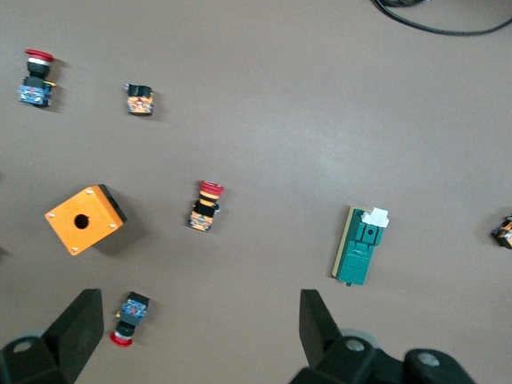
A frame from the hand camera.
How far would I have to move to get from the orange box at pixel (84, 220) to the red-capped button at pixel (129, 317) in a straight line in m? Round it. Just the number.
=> 0.17
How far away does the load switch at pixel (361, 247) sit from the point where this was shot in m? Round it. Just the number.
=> 0.55
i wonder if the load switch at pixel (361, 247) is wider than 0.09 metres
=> no
